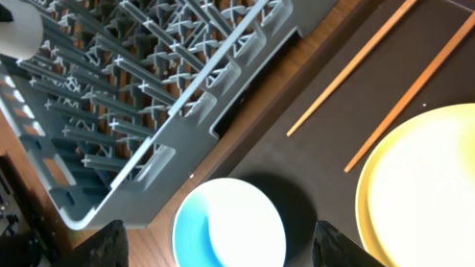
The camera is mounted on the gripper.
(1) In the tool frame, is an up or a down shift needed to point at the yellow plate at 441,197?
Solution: down
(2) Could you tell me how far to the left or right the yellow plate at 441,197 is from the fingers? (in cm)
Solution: right by 19.7 cm
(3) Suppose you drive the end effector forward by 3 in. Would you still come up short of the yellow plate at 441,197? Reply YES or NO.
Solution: YES
